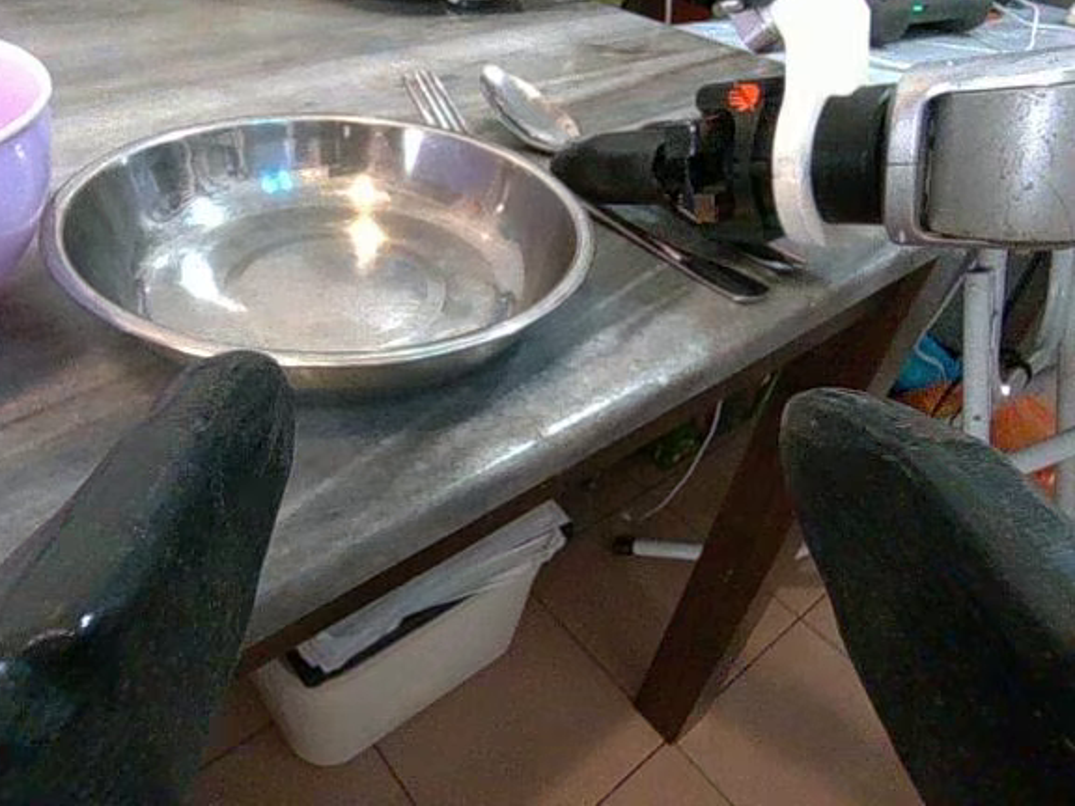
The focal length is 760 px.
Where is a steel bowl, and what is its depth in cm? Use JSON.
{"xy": [376, 254], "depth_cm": 26.5}
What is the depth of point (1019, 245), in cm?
21.0
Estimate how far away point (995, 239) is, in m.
0.213
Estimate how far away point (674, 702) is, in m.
0.829
